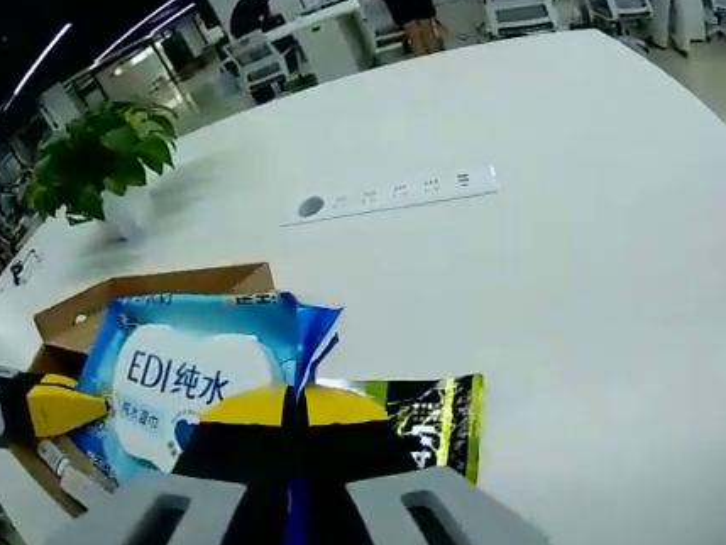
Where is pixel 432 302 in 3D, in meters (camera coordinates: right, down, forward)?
(0.064, 0.028, 0.323)

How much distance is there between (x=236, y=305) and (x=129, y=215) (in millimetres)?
655

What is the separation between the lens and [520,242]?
0.33 meters

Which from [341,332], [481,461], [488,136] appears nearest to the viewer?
[481,461]

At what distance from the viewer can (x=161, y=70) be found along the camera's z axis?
444.8 cm

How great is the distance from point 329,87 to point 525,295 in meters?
0.80

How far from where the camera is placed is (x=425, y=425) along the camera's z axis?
0.25 metres

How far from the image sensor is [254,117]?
899 millimetres

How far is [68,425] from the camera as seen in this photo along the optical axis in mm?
132

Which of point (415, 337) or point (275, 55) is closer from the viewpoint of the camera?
point (415, 337)

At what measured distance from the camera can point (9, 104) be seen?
3.19 m

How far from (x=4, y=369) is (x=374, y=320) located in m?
0.31

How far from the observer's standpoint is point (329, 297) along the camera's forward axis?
369 millimetres

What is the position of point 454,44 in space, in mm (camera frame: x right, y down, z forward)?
(807, -1732, 2334)

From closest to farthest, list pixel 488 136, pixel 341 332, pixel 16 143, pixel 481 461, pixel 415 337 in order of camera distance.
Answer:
pixel 481 461 < pixel 415 337 < pixel 341 332 < pixel 488 136 < pixel 16 143

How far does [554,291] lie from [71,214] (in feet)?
2.67

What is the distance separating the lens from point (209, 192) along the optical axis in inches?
25.88

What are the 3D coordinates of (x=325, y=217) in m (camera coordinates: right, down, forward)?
(-0.049, -0.073, 0.466)

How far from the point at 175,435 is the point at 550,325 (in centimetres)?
27.4

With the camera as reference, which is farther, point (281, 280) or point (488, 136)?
point (488, 136)

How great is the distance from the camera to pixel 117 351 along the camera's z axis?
174 mm

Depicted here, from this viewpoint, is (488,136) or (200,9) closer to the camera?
(488,136)

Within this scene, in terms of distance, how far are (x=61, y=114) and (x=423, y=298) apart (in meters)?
6.85
